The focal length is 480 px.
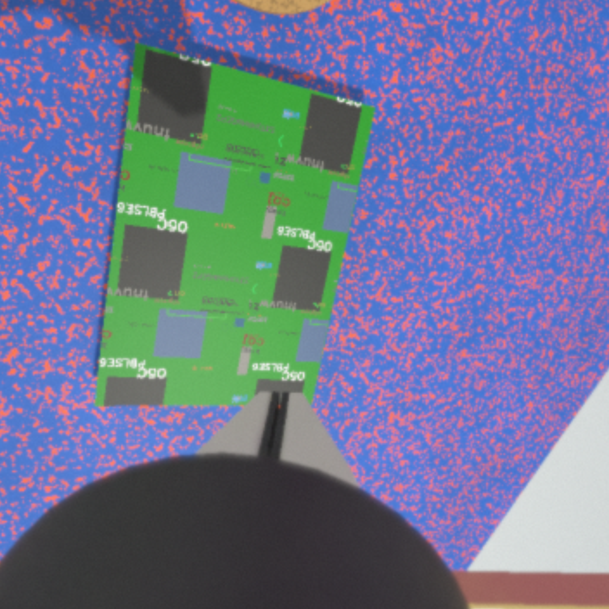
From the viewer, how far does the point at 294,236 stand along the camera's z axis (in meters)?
0.25

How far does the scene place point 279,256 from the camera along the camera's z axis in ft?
0.84

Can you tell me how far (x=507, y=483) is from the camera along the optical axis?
0.41 meters

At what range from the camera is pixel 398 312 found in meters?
0.31

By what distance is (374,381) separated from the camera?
326 mm

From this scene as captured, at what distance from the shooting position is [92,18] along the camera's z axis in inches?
8.15

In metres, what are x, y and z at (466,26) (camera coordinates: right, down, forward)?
(0.095, -0.162, 0.263)

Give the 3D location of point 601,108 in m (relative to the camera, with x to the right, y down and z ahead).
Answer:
(0.205, -0.135, 0.312)

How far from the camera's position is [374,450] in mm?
346

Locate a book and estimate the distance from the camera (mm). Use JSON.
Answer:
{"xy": [225, 234], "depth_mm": 242}

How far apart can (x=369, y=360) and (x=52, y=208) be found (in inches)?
8.04

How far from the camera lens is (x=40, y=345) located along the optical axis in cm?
24.9
